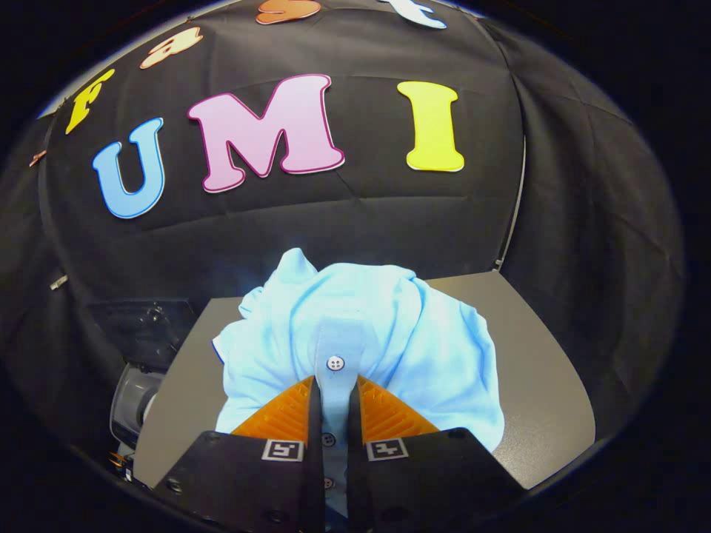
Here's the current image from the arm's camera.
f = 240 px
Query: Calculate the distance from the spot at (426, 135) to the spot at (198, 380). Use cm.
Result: 67.0 centimetres
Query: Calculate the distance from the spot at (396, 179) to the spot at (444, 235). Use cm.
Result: 22.7 centimetres
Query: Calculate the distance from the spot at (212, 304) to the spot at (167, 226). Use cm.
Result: 47.2 centimetres
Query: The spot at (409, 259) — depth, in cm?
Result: 68.0 centimetres
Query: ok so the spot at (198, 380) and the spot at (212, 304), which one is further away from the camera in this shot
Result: the spot at (212, 304)
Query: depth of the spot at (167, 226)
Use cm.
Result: 52.5 centimetres
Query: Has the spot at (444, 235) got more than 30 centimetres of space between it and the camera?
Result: yes
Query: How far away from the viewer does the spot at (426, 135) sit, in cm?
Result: 49.5 centimetres
